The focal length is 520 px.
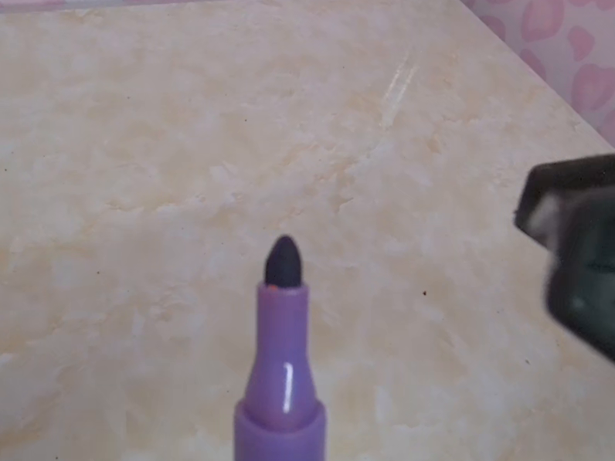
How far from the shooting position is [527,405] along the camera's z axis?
366 mm

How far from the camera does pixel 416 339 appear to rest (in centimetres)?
37.2

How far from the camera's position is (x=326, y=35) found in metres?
0.590

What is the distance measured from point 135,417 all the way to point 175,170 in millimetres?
186

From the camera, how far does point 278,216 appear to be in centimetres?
40.4

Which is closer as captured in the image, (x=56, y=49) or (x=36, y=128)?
(x=36, y=128)

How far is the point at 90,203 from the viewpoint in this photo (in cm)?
35.7

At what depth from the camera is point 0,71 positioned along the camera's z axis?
0.408m

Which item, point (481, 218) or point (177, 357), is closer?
point (177, 357)

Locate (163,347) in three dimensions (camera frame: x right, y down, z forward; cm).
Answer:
(-8.9, 6.8, 30.8)

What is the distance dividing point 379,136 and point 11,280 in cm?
33.7

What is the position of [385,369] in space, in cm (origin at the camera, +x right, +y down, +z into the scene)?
(5.1, 8.9, 34.8)

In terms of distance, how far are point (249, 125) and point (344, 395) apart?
0.780 ft

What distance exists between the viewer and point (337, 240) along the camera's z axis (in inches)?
16.04

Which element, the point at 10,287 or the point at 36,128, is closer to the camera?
the point at 10,287

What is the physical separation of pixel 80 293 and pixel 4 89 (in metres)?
0.188

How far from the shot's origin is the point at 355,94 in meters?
0.537

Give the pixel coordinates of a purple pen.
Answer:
[279, 427]
